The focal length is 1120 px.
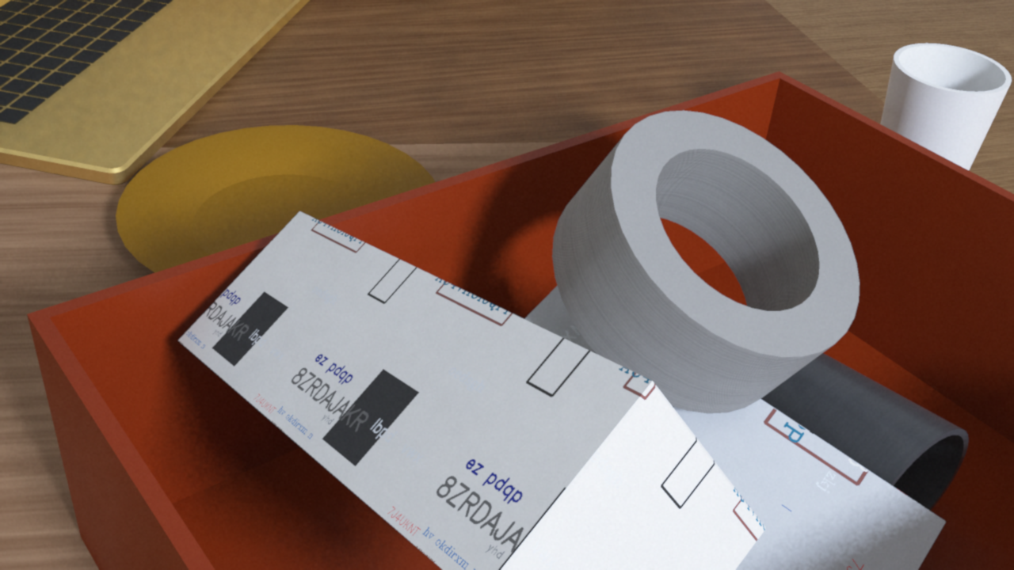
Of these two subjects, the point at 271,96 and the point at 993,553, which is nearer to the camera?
the point at 993,553

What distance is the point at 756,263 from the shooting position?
482mm

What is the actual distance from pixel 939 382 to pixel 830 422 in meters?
0.134

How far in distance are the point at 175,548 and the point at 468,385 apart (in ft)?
0.319

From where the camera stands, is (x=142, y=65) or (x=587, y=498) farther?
(x=142, y=65)

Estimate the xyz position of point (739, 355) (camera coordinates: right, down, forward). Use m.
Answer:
(0.084, 0.025, 0.405)

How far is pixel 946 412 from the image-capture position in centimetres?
56.8

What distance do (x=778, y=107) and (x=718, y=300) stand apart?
233 millimetres

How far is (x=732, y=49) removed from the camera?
0.915 metres

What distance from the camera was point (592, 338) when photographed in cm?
43.2

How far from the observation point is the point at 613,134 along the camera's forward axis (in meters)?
0.538

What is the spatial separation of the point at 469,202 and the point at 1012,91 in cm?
284.2

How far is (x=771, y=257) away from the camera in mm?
475

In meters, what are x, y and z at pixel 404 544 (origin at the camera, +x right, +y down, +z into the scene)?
(-0.044, 0.111, 0.476)

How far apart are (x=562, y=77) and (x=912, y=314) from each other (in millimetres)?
367

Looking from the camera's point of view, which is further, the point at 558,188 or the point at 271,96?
the point at 271,96

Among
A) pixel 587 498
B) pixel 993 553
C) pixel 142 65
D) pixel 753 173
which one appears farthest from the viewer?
pixel 142 65

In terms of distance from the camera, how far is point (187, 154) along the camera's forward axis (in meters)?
0.695

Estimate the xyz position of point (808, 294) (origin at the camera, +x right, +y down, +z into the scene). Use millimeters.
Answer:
(118, 4, 438)

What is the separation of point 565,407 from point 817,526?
18.5cm

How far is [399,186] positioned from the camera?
68.9cm

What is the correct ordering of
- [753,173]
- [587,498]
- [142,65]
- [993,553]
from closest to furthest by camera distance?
[587,498], [753,173], [993,553], [142,65]

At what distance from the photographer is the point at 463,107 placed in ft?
2.637
